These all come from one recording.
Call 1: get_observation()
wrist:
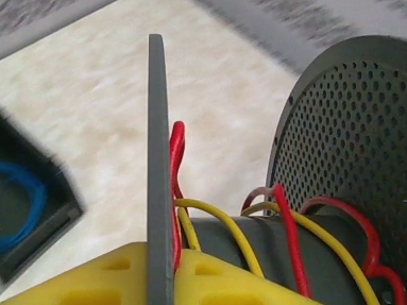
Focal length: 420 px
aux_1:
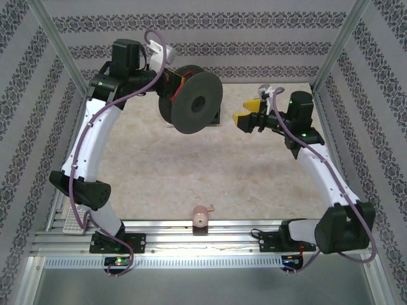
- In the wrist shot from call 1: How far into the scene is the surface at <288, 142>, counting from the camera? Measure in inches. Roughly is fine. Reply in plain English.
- 7 in, roughly.
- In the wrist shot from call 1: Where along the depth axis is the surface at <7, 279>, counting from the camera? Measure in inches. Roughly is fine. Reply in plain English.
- It's about 17 in away.
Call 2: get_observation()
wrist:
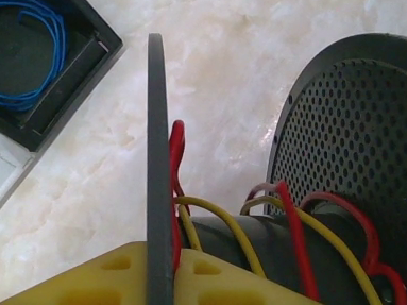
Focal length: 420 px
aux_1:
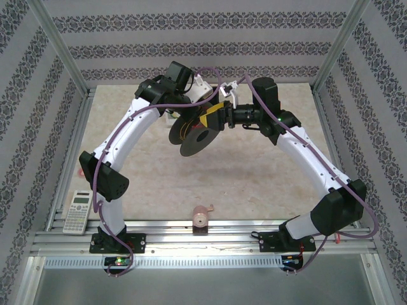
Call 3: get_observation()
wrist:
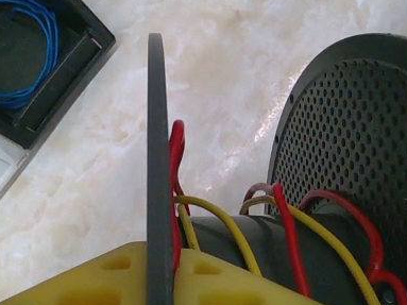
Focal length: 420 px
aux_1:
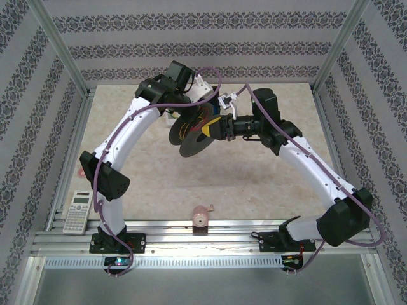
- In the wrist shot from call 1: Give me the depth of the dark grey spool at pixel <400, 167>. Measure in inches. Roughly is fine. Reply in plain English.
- 5 in from the camera.
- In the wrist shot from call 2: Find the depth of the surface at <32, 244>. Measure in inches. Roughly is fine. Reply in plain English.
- The surface at <32, 244> sits about 14 in away.
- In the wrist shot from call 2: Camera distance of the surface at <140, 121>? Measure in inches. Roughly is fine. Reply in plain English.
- That's 15 in.
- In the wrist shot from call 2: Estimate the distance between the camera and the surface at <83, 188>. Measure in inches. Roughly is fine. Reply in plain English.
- 14 in or so.
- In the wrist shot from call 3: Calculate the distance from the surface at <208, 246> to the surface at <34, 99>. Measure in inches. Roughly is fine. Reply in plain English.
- Just about 10 in.
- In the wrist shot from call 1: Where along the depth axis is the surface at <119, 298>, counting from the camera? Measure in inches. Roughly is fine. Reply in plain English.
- 3 in or so.
